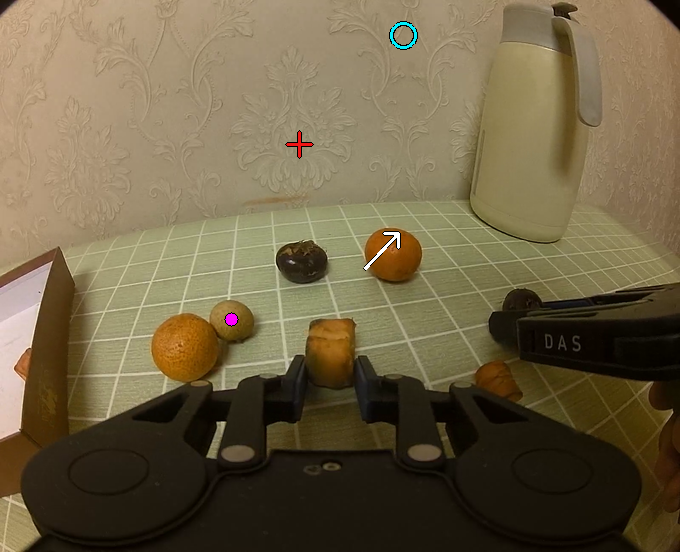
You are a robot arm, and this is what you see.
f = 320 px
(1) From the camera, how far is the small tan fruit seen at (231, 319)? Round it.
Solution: 7 in
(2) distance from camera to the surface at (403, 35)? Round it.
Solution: 11 in
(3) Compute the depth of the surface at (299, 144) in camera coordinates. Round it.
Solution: 13 in
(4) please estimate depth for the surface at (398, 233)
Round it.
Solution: 9 in
